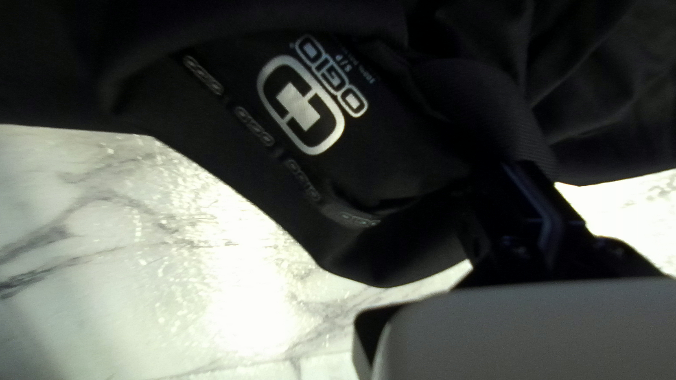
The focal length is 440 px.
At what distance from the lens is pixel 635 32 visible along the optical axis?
195mm

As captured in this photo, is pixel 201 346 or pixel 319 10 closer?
pixel 319 10

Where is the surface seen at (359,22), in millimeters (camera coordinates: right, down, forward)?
(7, -59, 154)

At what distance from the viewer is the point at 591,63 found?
0.654ft

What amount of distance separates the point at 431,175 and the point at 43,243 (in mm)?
239

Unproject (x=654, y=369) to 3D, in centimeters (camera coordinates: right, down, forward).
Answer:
(4.6, 2.6, 6.5)

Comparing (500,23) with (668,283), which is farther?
(500,23)

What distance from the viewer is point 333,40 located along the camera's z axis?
15.9cm

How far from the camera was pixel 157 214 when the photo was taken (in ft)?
0.84

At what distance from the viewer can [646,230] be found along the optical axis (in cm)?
26.6

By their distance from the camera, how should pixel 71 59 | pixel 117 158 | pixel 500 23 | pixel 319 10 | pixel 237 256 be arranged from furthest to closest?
pixel 237 256 > pixel 117 158 > pixel 71 59 > pixel 500 23 > pixel 319 10

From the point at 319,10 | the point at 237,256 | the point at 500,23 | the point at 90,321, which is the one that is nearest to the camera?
the point at 319,10

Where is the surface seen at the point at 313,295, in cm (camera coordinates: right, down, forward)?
(-1.6, 6.8, 28.4)

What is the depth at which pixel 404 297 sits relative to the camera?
0.932 ft

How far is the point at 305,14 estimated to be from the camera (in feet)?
0.50

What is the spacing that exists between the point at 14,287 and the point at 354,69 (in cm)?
26.8

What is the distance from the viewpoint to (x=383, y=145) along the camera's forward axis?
162 mm

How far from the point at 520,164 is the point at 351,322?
0.608ft

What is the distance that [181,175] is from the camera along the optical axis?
245 millimetres

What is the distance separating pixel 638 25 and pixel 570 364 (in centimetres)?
18.7

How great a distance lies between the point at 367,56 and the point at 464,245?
75 millimetres

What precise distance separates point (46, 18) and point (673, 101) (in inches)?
11.65

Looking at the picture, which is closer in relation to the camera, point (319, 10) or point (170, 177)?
point (319, 10)
